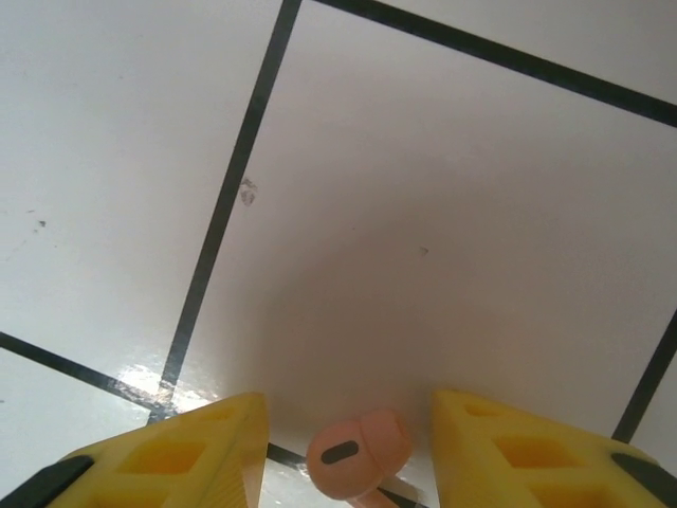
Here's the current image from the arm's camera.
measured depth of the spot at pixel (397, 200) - 89mm
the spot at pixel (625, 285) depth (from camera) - 87mm
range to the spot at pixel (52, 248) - 99mm
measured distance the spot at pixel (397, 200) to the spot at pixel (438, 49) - 32mm
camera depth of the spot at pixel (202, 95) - 91mm
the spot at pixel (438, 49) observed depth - 85mm
